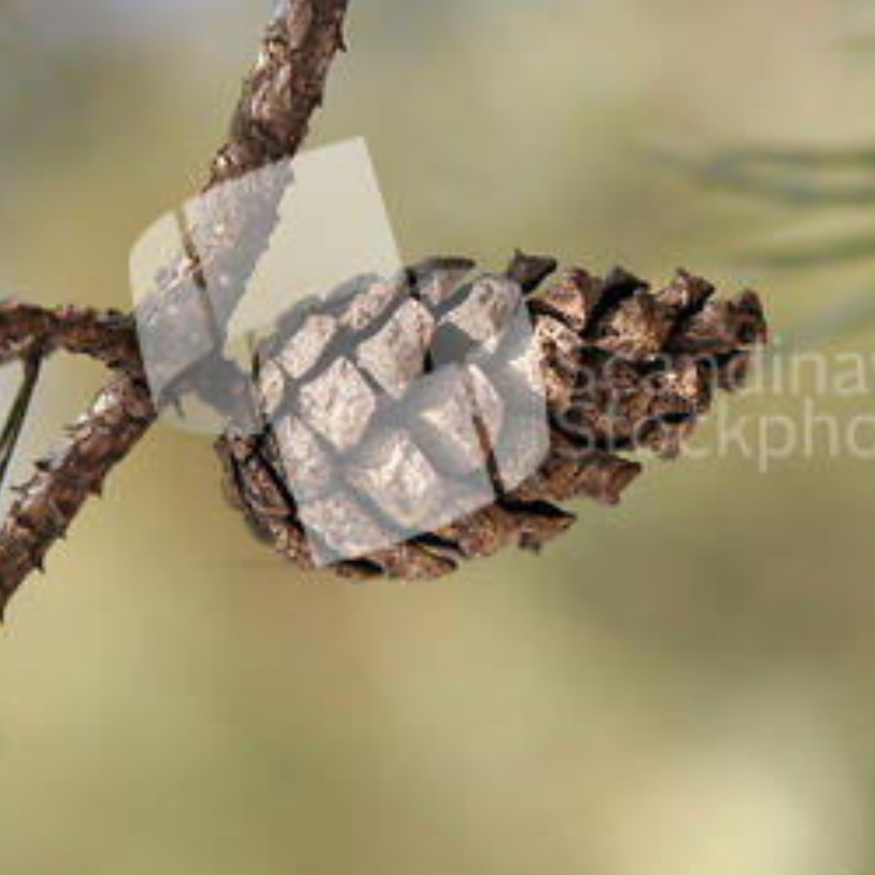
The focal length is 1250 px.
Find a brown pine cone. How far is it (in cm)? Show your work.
Position in the image: (470, 407)
Edge pixels: (225, 484), (757, 323)
Apparent size = sqrt((757 - 225)**2 + (484 - 323)**2) = 556 px
Actual size ~ 4.8 cm
Distance = focal length * actual size / apparent size = 1250 * 4.8 / 556 = 10.8 cm
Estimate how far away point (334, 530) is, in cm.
10.8
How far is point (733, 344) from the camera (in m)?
0.109
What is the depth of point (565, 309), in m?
0.107
